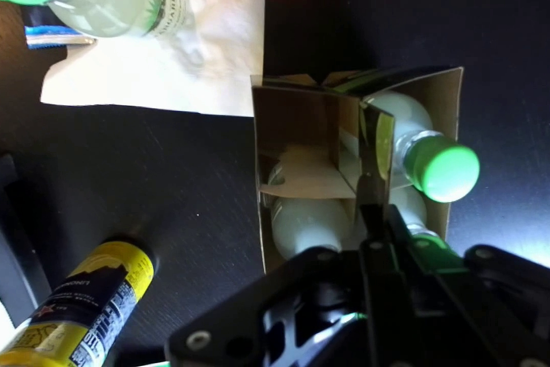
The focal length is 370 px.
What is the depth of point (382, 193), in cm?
16.1
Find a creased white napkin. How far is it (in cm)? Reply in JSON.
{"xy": [153, 82], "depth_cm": 28.8}
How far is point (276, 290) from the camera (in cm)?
10.2
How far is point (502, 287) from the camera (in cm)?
11.1
